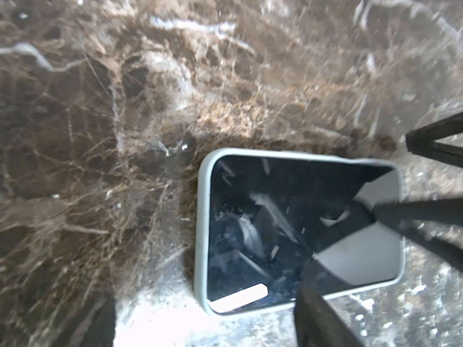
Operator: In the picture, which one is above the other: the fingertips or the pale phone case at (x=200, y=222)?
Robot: the pale phone case at (x=200, y=222)
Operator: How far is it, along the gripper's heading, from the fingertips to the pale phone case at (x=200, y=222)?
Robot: 4.2 centimeters
